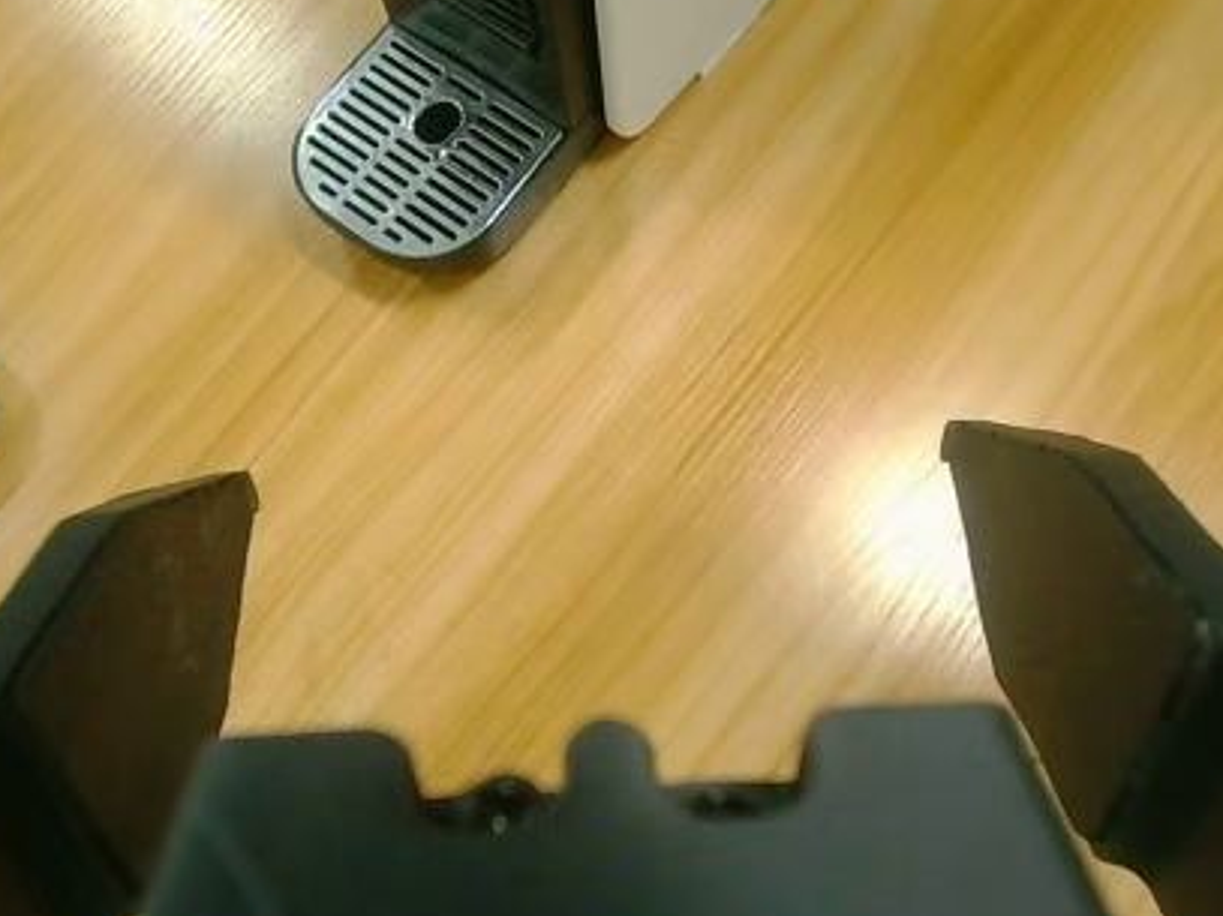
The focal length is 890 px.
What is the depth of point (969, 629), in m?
0.293
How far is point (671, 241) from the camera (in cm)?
33.2
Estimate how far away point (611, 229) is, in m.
0.335
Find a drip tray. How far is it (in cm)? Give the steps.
Pixel: (419, 157)
Edge pixels: (327, 96), (519, 225)
Apparent size = sqrt((519 - 327)^2 + (225 - 96)^2) = 231 px
Actual size: about 8.7 cm
Distance from the camera = focal length * actual size / apparent size = 890 * 8.7 / 231 = 33.5 cm
